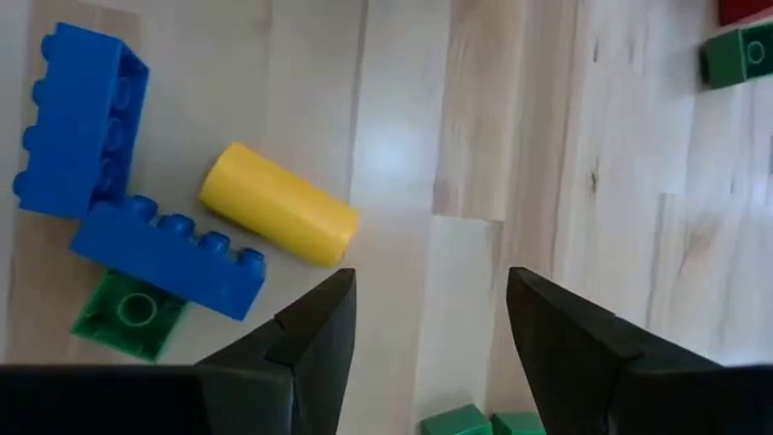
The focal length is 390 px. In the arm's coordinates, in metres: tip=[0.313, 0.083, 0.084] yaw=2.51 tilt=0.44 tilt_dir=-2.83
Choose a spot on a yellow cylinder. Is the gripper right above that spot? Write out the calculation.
Yellow cylinder: pixel (278, 203)
Going straight down, the gripper lands at: (366, 255)
Offset right in the picture ≈ -0.042 m
Offset up in the picture ≈ 0.024 m
Picture right, in the arm's axes = (cos(yaw), sin(yaw)) = (cos(2.51), sin(2.51)) = (-0.807, 0.590)
Picture up, in the arm's axes = (-sin(yaw), cos(yaw)) = (-0.590, -0.807)
Move = offset right × picture right + offset up × picture up = -0.042 × (-0.807, 0.590) + 0.024 × (-0.590, -0.807) = (0.020, -0.044) m
Target = tip + move = (0.313, 0.083) + (0.020, -0.044) = (0.333, 0.039) m
Distance to move = √(0.020² + (-0.044)²) = 0.048 m
Lined up (within 0.02 m)? 0.048 ≥ 0.02, so no
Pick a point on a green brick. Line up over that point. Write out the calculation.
Green brick: pixel (127, 312)
Going straight down, the gripper lands at: (366, 255)
Offset right in the picture ≈ -0.099 m
Offset up in the picture ≈ -0.018 m
Picture right, in the arm's axes = (cos(yaw), sin(yaw)) = (cos(2.51), sin(2.51)) = (-0.807, 0.590)
Picture up, in the arm's axes = (-sin(yaw), cos(yaw)) = (-0.590, -0.807)
Move = offset right × picture right + offset up × picture up = -0.099 × (-0.807, 0.590) + (-0.018) × (-0.590, -0.807) = (0.091, -0.044) m
Target = tip + move = (0.313, 0.083) + (0.091, -0.044) = (0.404, 0.039) m
Distance to move = √(0.091² + (-0.044)²) = 0.101 m
Lined up before the move (within 0.02 m)? 0.101 ≥ 0.02, so no
